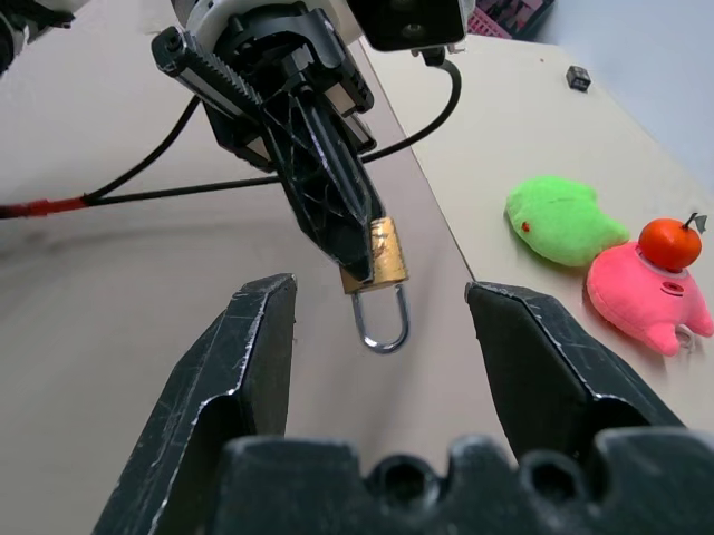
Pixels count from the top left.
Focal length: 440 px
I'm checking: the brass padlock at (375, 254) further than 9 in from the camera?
No
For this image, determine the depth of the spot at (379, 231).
About 14.9 cm.
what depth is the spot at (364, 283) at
I'd say 14.7 cm.
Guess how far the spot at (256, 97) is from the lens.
The depth is 15.2 cm.
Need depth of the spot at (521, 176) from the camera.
Approximately 48.0 cm.
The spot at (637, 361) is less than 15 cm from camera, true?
No
